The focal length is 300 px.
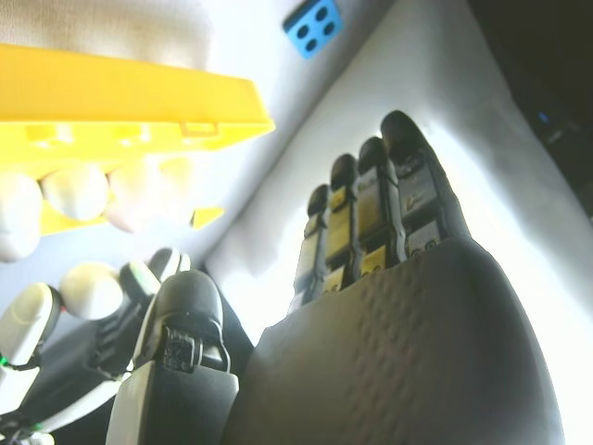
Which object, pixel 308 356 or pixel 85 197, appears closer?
pixel 308 356

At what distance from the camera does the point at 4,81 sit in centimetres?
11.3

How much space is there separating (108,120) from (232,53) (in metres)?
0.123

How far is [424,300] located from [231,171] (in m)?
0.338

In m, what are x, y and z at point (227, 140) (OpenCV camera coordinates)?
(-0.071, -0.074, 0.246)

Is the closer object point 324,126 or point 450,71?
point 450,71

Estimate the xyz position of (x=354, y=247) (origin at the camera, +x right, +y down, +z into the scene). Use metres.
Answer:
(0.013, 0.005, 0.094)

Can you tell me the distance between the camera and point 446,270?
0.205 ft

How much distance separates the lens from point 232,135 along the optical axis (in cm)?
23.6

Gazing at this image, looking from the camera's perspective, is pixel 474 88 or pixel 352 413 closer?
pixel 352 413

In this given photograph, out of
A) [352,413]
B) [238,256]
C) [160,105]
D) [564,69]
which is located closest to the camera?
[352,413]

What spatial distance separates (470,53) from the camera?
0.844ft

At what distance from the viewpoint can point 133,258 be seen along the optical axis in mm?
418

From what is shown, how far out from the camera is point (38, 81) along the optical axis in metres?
0.121

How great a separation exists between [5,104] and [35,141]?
0.122 ft

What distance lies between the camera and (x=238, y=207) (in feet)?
1.557

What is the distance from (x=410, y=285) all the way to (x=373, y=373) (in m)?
0.020

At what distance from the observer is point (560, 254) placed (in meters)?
0.246

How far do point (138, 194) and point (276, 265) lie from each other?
27.3 centimetres

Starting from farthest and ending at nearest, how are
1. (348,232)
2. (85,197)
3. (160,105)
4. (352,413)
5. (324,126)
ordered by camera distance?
(324,126)
(85,197)
(160,105)
(348,232)
(352,413)

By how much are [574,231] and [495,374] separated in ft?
0.873

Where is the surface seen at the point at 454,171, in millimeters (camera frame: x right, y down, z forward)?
(125, -53, 268)

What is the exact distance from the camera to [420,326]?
60 mm
